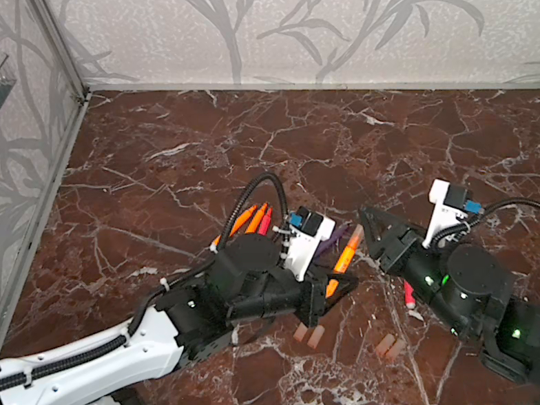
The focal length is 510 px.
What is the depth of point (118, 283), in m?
0.92
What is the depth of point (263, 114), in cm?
119.5
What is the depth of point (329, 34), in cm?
117.0
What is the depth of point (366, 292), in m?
0.91
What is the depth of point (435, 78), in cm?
127.3
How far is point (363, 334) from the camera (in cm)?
86.6
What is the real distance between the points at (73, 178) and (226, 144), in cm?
33.0
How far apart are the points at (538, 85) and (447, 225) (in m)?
0.79
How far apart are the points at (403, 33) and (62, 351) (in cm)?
94.2
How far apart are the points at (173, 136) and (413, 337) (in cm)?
65.3
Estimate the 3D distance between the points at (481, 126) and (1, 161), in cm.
101.3
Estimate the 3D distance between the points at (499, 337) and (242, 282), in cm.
30.1
